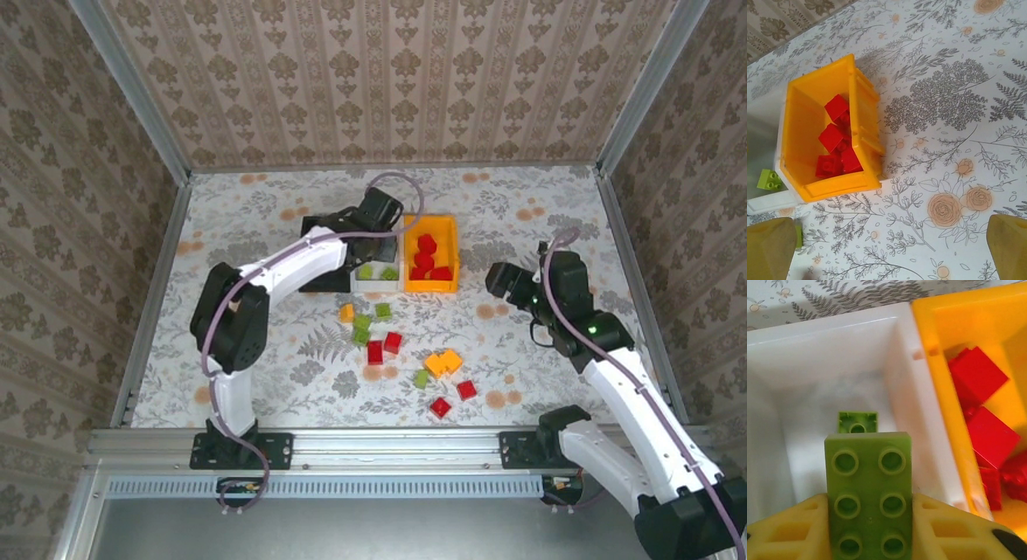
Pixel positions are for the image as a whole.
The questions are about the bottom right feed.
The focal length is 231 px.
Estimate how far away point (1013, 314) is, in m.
0.163
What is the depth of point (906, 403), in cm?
15.9
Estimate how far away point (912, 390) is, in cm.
14.2
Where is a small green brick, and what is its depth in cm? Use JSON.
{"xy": [858, 422], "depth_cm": 17.6}
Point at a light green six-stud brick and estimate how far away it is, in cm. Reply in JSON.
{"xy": [869, 481], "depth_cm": 8.3}
